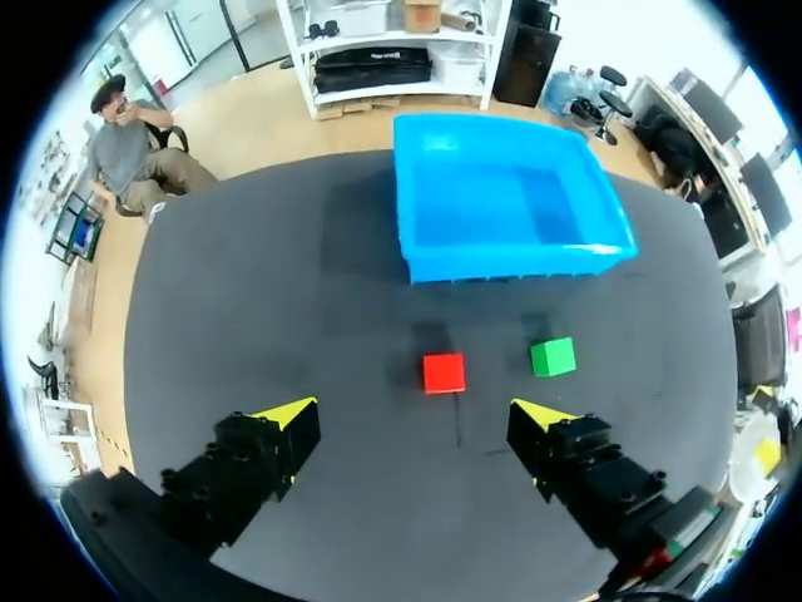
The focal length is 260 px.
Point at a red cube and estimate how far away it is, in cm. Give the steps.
Pixel: (444, 370)
Opposite edges: (424, 375), (462, 371)
Size in the image = √((462 - 424)² + (375 - 371)²) = 38 px
Physical size ≈ 3.0 cm
Distance from the camera = focal length · physical size / size in the image = 260 · 3.0 / 38 = 20.5 cm
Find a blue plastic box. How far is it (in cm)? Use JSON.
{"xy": [505, 197], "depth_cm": 26.8}
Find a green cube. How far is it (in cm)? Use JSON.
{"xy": [553, 356], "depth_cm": 19.9}
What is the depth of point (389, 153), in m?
0.29
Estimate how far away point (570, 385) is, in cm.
21.9
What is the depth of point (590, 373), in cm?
22.2
